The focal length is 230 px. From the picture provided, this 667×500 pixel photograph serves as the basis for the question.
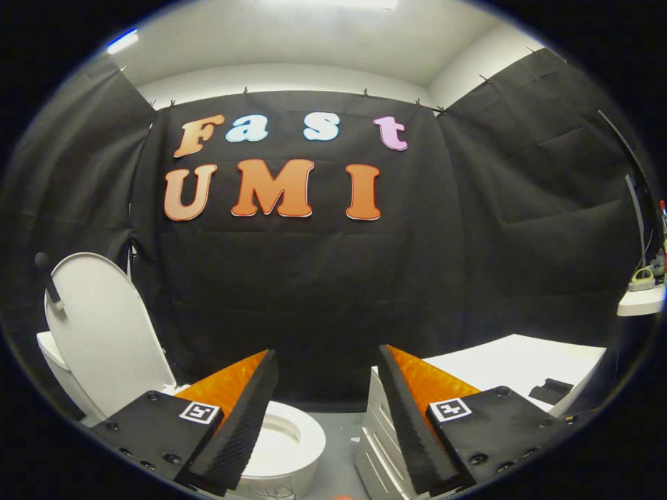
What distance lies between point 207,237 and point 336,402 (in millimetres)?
1249

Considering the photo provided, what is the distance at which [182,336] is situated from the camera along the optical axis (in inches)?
40.90

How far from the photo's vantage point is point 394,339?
1063 millimetres

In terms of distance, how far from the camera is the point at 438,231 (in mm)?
1118

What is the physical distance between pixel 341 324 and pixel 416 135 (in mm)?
1305

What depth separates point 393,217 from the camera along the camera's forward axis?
3.640 feet

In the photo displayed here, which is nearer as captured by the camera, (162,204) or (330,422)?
(330,422)

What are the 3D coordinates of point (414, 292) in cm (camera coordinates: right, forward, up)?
(40.2, 108.6, -24.0)

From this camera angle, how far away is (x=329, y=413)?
937 millimetres

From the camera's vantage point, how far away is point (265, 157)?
109.0 centimetres

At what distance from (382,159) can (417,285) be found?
0.78m

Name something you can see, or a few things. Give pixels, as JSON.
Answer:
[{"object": "small white shelf", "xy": [642, 300]}, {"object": "white drawer cabinet", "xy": [377, 435]}, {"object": "white toilet", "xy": [284, 442]}]

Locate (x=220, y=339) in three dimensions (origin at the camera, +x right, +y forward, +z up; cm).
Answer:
(-60.0, 103.6, -54.6)

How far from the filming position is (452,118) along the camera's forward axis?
42.78 inches

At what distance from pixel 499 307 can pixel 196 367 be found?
173.3 centimetres

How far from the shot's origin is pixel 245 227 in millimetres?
1061

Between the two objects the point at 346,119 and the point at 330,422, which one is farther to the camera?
the point at 346,119
